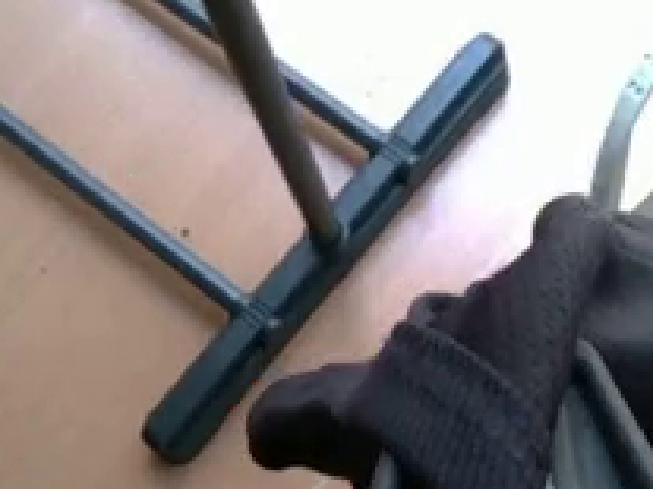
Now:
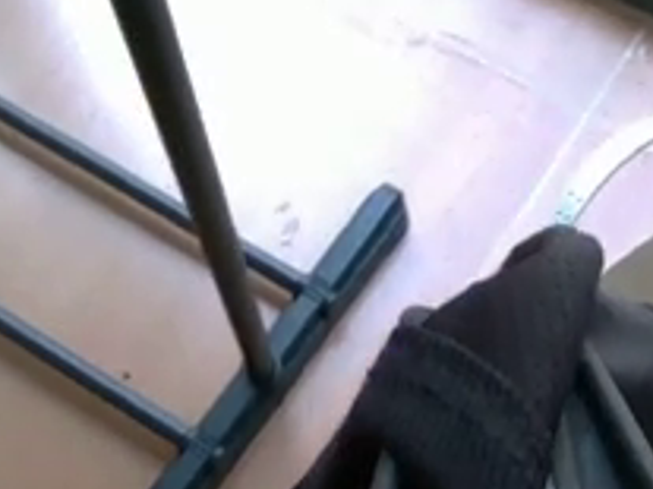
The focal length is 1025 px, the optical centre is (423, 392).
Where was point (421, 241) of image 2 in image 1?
[521, 100]
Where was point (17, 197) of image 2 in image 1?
[86, 28]
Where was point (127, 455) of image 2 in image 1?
[179, 318]
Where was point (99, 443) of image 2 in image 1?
[153, 303]
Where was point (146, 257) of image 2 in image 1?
[217, 103]
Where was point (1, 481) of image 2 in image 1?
[49, 335]
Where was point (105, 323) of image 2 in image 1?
[168, 173]
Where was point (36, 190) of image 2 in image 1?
[106, 22]
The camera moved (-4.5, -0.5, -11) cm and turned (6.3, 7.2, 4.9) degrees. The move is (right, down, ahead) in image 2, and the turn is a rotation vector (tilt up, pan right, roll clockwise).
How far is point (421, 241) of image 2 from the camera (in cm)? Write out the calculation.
Same point in image 1: (521, 100)
Lens distortion: small
With the camera's turn undone = (521, 100) rotated by (-6.3, -7.2, -4.9) degrees = (371, 218)
Disparity in x = 371 - 421 = -50 px
Pixels from centre = 371 - 423 = -52 px
Depth = (focal length * move right - pixels from centre * move ahead) / disparity = (1025 * (-4.5) - (-52) * (-11)) / (-50) = (-4612.5 - 572) / (-50) = -5184.5 / (-50) = 103.7 cm
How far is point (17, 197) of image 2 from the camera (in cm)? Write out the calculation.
Same point in image 1: (86, 28)
Lens distortion: small
With the camera's turn undone = (86, 28) rotated by (-6.3, -7.2, -4.9) degrees = (-77, 171)
Disparity in x = -77 - 17 = -94 px
Pixels from centre = -77 - 423 = -500 px
Depth = (focal length * move right - pixels from centre * move ahead) / disparity = (1025 * (-4.5) - (-500) * (-11)) / (-94) = (-4612.5 - 5500) / (-94) = -10112.5 / (-94) = 107.6 cm
